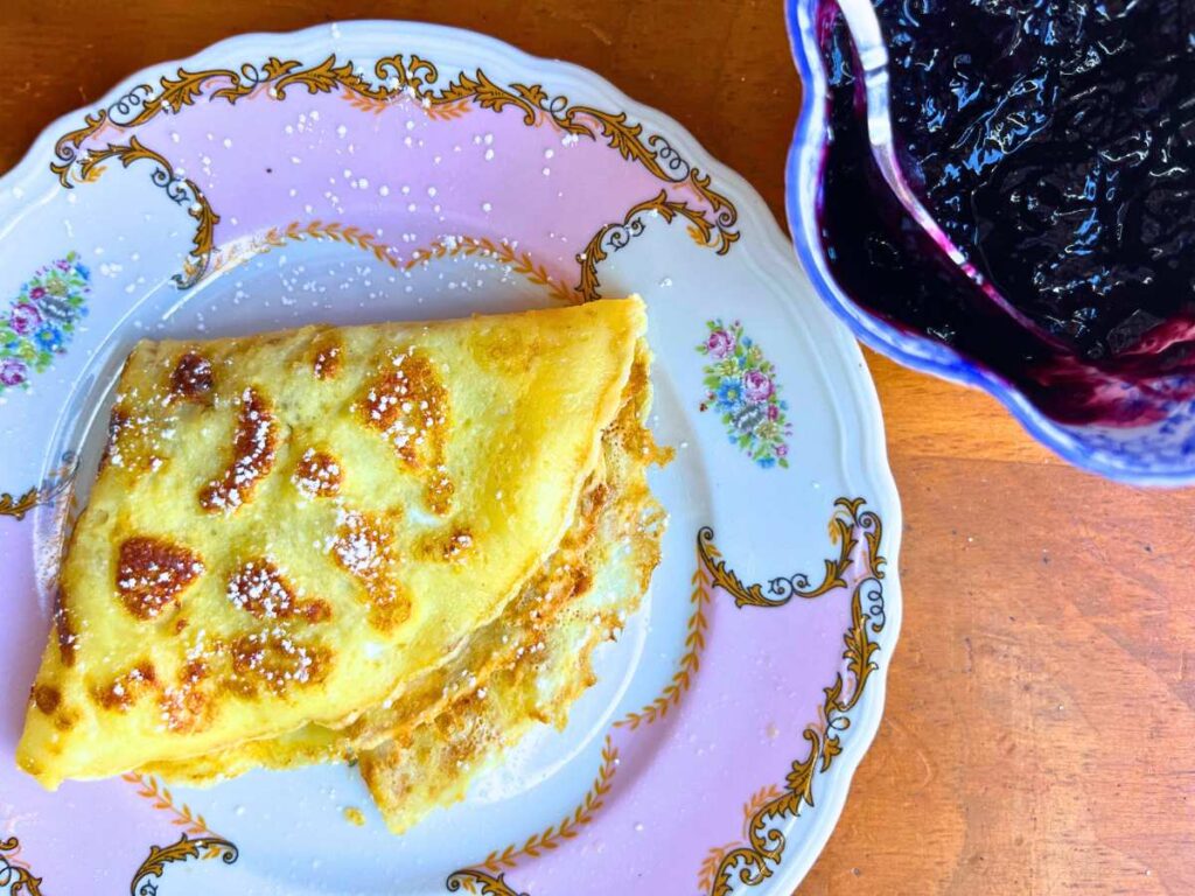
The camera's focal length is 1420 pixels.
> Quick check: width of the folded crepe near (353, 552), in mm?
157 millimetres
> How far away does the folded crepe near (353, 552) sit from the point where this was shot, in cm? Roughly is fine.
33 centimetres
